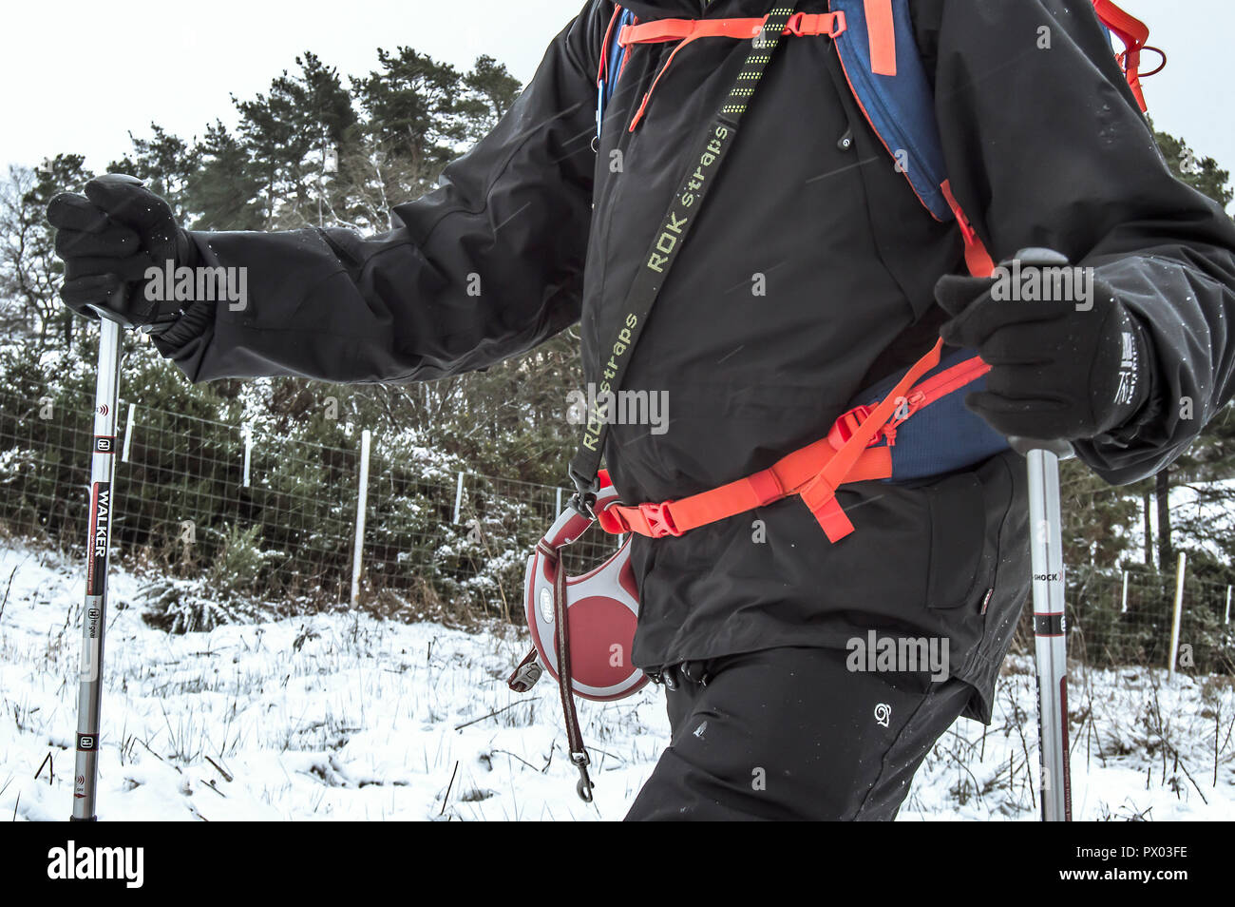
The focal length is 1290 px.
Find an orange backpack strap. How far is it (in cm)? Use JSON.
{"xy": [782, 478], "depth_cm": 116.4}
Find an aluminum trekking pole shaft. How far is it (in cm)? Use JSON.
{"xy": [95, 566], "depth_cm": 145.7}
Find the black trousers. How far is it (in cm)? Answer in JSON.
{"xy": [794, 738], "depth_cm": 107.4}
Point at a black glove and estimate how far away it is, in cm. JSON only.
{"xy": [1049, 351], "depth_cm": 93.3}
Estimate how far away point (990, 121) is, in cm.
109.9
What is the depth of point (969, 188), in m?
1.115
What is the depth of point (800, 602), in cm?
111.9
